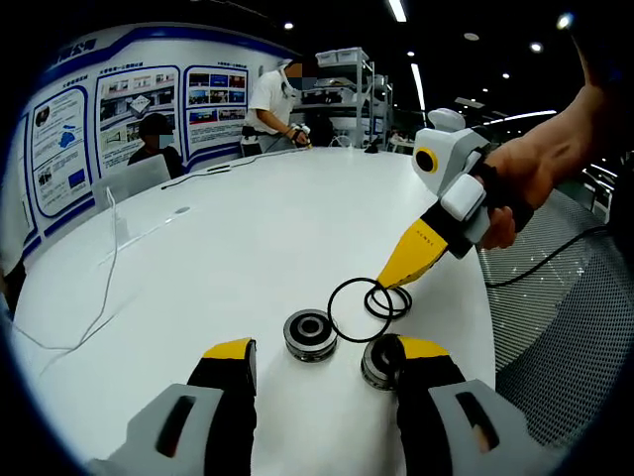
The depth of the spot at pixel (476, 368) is 0.12 m.
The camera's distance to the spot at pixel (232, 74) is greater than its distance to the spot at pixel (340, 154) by 0.56 m.
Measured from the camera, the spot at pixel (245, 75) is 2.00 m away.
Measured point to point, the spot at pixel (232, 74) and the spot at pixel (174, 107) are 0.91 m apart.
